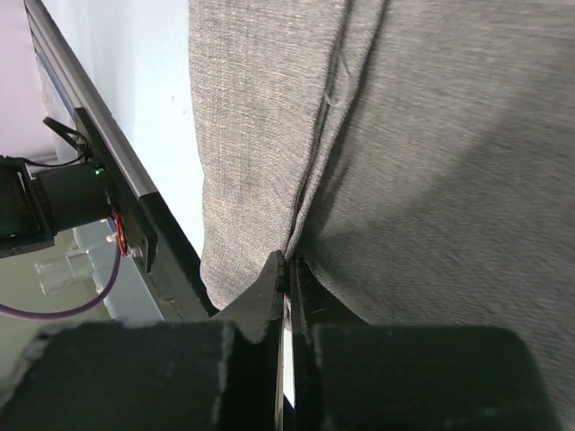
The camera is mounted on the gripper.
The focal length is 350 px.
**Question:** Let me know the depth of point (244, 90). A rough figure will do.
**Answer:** about 15 cm

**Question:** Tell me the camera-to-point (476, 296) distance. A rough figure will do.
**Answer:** about 10 cm

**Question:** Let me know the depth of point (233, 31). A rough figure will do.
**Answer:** about 14 cm

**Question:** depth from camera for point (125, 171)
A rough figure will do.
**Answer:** about 33 cm

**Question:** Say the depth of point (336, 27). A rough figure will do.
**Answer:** about 11 cm

